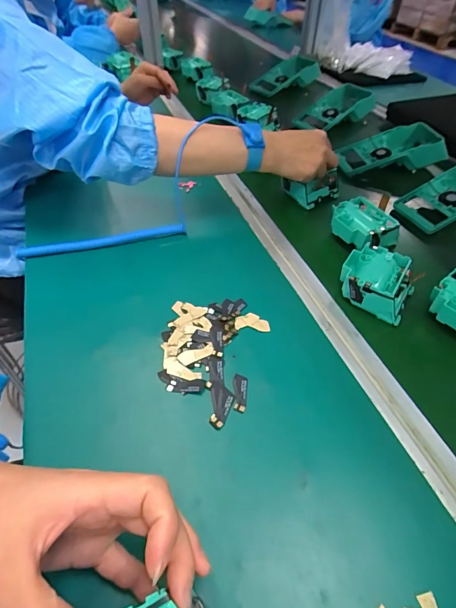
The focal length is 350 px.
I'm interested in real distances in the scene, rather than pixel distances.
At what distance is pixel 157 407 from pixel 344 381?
179 millimetres

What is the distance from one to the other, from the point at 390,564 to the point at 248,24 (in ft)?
6.278

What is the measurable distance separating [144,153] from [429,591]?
1.549ft

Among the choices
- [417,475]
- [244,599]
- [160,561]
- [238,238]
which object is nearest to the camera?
[160,561]

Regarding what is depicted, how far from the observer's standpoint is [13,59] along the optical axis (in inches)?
14.17

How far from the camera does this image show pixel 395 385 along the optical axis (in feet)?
1.120

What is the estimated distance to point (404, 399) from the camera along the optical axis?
331 millimetres

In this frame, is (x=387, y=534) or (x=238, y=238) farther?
(x=238, y=238)

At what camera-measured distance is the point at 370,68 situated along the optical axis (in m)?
1.031

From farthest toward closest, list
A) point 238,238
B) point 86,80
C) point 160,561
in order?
point 238,238
point 86,80
point 160,561

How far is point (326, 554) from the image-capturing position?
0.816ft

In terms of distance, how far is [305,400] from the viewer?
0.326m

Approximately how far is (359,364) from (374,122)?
0.700 meters

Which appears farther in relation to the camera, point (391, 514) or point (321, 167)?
point (321, 167)

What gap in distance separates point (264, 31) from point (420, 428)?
1.809 m

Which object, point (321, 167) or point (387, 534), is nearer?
point (387, 534)

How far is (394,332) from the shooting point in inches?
16.09

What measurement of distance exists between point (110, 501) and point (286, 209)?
511 mm

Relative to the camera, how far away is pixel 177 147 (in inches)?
16.77

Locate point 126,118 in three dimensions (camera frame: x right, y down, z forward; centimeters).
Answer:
(-11.4, -20.9, 39.7)

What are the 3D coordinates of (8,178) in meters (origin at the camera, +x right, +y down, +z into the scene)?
(-0.327, -0.187, 0.524)

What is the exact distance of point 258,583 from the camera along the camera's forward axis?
239 mm

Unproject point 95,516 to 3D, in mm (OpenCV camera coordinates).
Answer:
(-71, 113, 188)
